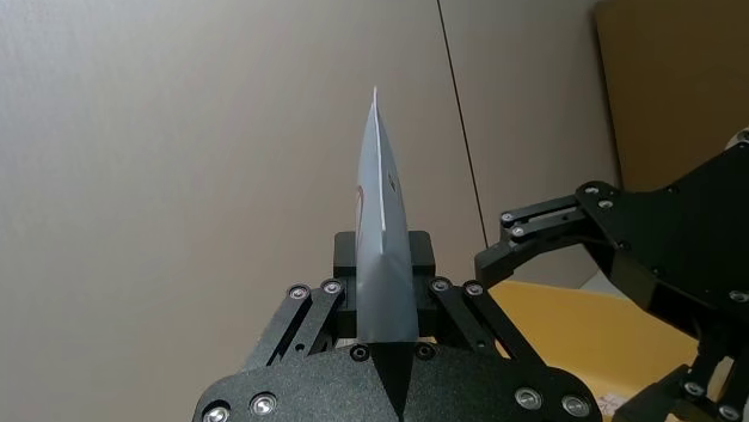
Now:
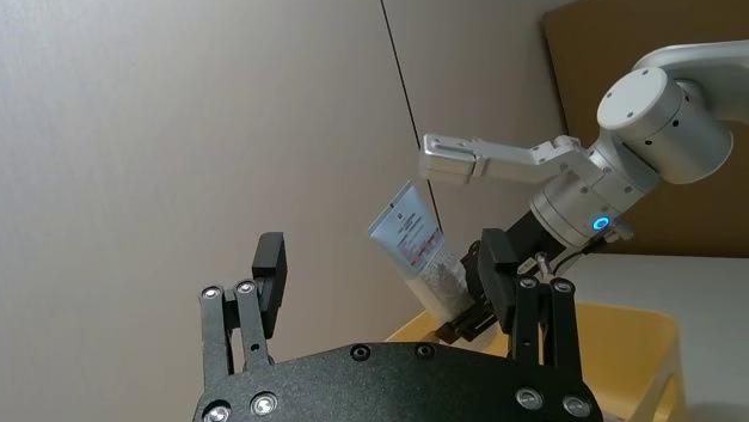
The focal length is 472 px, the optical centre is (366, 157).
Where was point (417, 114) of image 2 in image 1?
[464, 98]
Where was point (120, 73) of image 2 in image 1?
[180, 38]
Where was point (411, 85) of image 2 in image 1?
[460, 68]
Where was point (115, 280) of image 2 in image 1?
[168, 242]
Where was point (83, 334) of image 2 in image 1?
[136, 292]
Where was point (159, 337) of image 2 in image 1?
[207, 302]
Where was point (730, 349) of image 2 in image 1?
out of view
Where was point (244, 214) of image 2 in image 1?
[292, 187]
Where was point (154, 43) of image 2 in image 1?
[214, 10]
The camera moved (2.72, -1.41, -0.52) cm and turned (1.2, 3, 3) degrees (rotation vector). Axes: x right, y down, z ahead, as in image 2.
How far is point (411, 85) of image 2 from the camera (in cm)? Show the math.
Match in image 1: (460, 68)
Lens distortion: small
Corrected for the turn = (460, 68) rotated by (-1.2, -3, -3) degrees = (430, 75)
Parallax in x = 430 − 411 = 19 px
Pixels from centre = 430 − 366 = 64 px
Depth = (focal length × move right − pixels from centre × move ahead) ÷ parallax = (472 × 2.72 − 64 × (-0.52)) ÷ 19 = (1283.84 − (-33.28)) ÷ 19 = 1317.12 ÷ 19 = 69.3 cm
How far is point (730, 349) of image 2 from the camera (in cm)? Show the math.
Match in image 1: out of view, so can't triangulate
Depth by eye ≈ 61.4 cm
